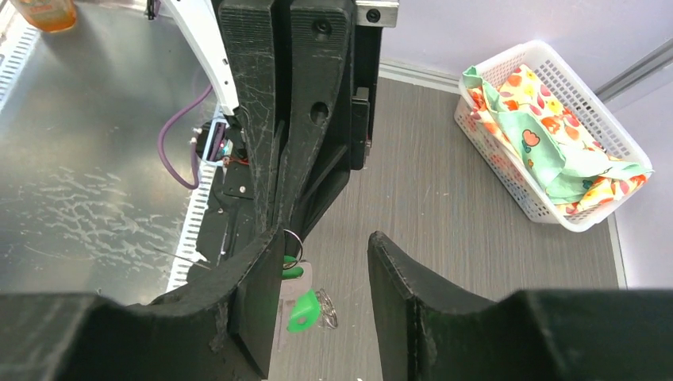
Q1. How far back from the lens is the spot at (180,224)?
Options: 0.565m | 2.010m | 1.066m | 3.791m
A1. 0.565m

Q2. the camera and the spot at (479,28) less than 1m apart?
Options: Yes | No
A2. Yes

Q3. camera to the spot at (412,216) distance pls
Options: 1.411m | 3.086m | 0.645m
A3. 0.645m

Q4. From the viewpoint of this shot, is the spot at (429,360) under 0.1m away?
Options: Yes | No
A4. Yes

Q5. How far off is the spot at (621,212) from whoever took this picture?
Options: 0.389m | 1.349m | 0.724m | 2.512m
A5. 0.724m

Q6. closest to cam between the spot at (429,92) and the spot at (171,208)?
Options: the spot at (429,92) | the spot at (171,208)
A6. the spot at (171,208)

